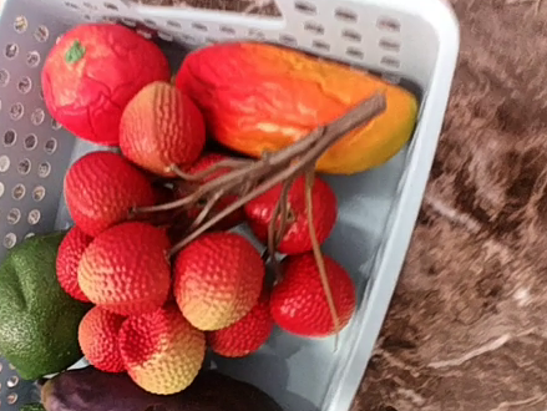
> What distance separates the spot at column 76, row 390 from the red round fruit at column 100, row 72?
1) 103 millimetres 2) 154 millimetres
2
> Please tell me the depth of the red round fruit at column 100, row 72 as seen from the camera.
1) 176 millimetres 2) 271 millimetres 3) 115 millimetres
1
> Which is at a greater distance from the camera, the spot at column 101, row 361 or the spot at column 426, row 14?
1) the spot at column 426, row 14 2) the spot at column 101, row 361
2
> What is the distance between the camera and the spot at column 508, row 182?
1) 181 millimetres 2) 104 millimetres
1
